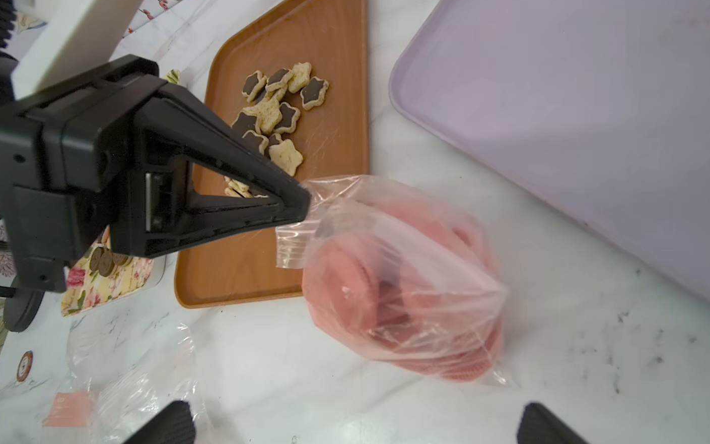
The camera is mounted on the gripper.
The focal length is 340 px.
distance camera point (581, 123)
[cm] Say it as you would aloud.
Nineteen centimetres
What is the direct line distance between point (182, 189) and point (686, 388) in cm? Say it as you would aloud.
Twenty-four centimetres
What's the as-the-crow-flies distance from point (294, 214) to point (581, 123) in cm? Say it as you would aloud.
Seventeen centimetres
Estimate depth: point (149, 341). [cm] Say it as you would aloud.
Thirty-five centimetres
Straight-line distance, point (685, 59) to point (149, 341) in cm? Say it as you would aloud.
Forty-seven centimetres
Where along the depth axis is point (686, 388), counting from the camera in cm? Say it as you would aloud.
Fourteen centimetres
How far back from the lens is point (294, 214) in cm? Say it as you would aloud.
Seventeen centimetres
